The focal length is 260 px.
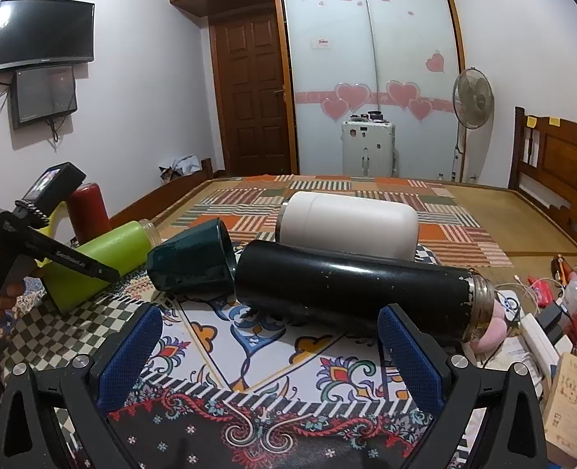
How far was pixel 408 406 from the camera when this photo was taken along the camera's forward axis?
0.419ft

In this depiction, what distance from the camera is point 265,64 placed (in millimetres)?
2231

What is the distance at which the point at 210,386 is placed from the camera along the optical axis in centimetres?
15.2

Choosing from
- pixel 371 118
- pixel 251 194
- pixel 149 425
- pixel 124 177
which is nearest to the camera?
pixel 149 425

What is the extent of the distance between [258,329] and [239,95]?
277.5cm

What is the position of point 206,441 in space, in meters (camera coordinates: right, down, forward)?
(-0.047, 0.126, 0.112)

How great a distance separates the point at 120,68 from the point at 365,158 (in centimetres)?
179.7

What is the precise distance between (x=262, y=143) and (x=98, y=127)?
5.856 feet

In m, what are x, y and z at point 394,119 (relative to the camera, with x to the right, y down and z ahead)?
(0.861, -0.909, 1.774)

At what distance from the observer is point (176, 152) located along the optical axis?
2.020m

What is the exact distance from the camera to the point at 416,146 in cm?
182.7

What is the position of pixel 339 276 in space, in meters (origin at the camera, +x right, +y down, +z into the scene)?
(0.035, 0.029, 0.174)

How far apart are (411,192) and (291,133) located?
124.0cm

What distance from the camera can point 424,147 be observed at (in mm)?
1809

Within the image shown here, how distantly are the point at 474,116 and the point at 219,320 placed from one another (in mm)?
1823

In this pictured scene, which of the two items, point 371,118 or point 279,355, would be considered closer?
point 279,355

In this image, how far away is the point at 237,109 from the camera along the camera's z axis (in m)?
2.517

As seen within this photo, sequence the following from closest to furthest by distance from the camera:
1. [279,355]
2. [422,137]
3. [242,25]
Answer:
1. [279,355]
2. [422,137]
3. [242,25]

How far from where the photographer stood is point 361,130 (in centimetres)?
154.7

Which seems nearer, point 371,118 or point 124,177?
point 124,177

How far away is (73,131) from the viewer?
93.1 cm

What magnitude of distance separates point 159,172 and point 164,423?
2012mm

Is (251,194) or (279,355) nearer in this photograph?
(279,355)
